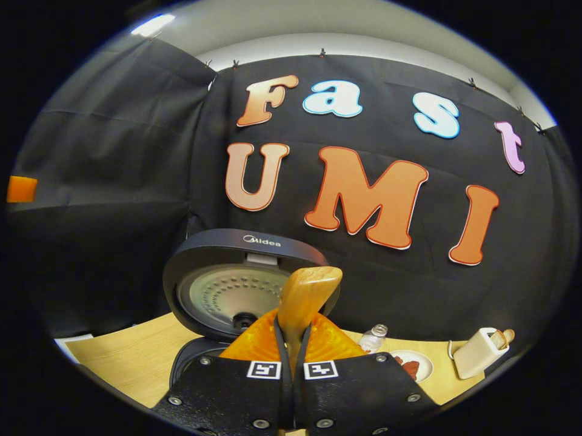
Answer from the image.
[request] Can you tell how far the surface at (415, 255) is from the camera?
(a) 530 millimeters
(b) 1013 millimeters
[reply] a
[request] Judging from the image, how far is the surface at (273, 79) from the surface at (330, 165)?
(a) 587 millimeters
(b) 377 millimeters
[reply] a
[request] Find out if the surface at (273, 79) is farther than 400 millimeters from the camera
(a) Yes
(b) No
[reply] a
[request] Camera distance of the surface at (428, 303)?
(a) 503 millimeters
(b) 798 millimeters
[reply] a
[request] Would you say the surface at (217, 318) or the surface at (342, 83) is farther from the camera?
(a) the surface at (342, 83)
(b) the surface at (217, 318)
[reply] a
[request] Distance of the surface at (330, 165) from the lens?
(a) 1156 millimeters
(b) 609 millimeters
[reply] b
